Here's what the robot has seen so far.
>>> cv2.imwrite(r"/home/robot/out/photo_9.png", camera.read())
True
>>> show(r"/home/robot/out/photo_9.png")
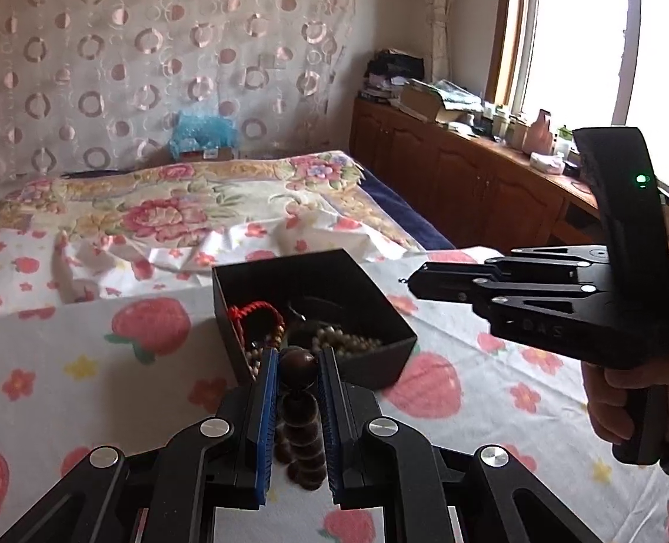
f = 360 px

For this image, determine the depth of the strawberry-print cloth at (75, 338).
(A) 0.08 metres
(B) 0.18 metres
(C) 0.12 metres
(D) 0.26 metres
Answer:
(D) 0.26 metres
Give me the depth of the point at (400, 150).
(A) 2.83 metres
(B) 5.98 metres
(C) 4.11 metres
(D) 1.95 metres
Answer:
(D) 1.95 metres
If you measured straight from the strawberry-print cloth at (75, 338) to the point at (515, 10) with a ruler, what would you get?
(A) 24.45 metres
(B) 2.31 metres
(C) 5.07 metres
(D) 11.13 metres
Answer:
(B) 2.31 metres
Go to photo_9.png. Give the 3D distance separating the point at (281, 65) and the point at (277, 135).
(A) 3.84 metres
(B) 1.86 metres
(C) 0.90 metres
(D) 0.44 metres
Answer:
(D) 0.44 metres
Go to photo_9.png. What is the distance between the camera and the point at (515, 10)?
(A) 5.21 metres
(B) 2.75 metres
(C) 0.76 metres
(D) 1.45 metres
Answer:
(D) 1.45 metres
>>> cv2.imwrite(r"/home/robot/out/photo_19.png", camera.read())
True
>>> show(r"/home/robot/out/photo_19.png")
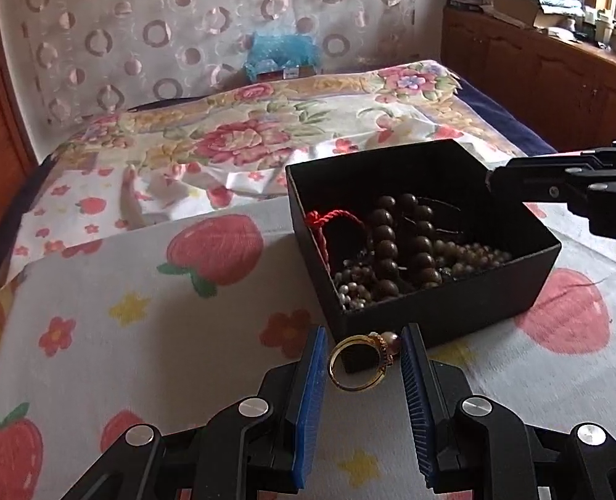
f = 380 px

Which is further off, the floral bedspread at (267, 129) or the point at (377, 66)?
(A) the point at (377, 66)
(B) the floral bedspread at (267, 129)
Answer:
(A) the point at (377, 66)
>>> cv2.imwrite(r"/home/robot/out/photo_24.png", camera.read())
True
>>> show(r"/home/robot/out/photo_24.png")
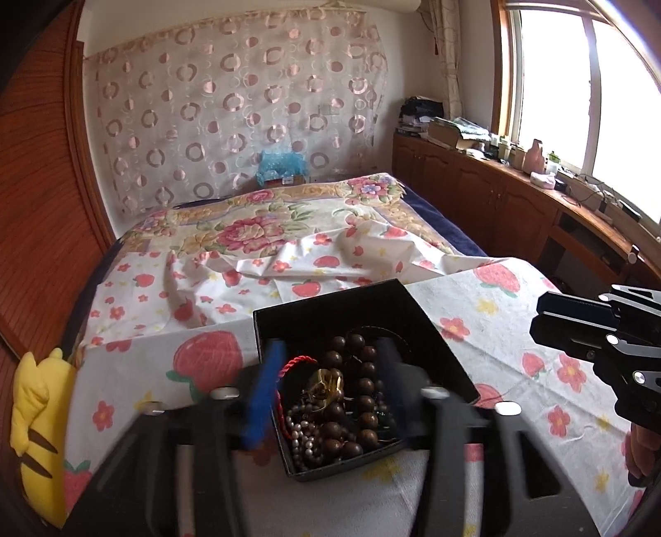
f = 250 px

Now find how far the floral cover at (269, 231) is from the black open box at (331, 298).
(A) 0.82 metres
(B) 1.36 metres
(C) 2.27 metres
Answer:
(A) 0.82 metres
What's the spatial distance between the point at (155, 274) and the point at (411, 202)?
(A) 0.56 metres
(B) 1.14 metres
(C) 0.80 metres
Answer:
(B) 1.14 metres
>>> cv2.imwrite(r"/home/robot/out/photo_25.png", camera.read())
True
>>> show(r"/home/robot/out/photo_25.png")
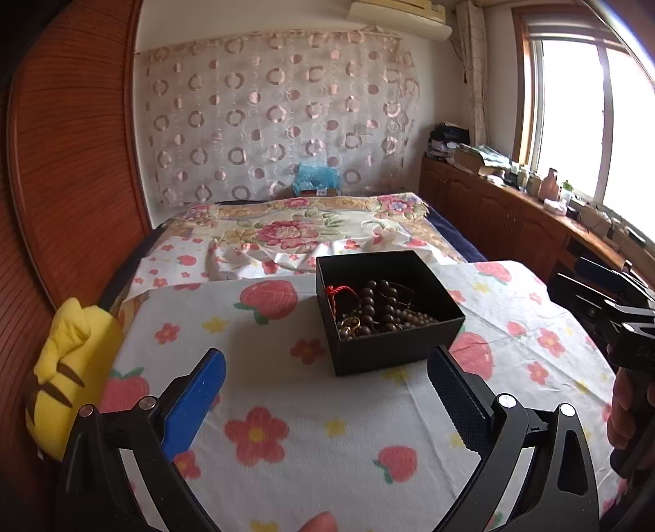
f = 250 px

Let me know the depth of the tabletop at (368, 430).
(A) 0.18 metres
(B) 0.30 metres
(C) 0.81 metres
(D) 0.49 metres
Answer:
(A) 0.18 metres
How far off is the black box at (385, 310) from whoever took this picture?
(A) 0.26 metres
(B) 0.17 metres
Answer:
(A) 0.26 metres
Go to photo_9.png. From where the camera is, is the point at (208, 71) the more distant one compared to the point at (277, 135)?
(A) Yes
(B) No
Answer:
(B) No
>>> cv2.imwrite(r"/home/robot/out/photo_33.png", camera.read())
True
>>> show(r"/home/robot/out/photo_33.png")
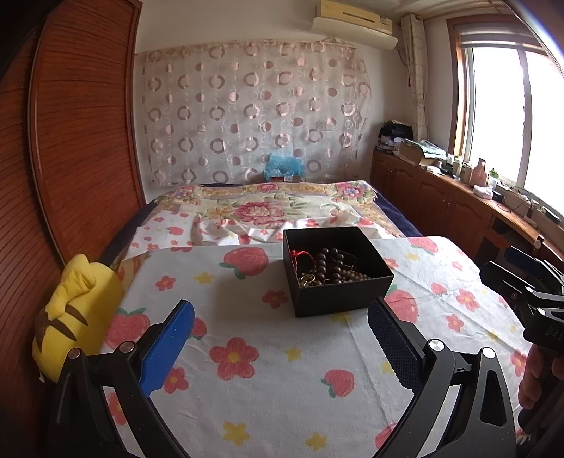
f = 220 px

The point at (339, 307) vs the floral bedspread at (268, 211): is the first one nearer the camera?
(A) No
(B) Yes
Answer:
(B) Yes
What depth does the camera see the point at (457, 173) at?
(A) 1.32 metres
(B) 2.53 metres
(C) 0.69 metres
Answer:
(A) 1.32 metres
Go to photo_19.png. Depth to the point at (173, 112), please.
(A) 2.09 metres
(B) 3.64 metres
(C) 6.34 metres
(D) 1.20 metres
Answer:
(D) 1.20 metres
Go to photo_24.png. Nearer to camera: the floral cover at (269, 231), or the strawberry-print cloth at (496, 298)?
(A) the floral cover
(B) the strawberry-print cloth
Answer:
(B) the strawberry-print cloth
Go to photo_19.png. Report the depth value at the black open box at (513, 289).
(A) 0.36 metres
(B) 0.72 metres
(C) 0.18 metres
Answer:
(C) 0.18 metres
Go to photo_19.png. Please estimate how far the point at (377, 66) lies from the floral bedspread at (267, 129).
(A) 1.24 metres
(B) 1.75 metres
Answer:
(A) 1.24 metres
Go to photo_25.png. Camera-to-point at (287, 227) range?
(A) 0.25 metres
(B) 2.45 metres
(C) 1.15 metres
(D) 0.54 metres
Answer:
(C) 1.15 metres
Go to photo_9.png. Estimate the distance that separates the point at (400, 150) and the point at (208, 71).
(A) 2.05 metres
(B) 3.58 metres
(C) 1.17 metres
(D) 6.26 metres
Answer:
(C) 1.17 metres
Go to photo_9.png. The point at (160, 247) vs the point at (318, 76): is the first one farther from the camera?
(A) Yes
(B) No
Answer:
(B) No
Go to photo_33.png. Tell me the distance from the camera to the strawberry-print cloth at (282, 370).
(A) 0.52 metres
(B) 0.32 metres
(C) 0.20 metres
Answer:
(C) 0.20 metres
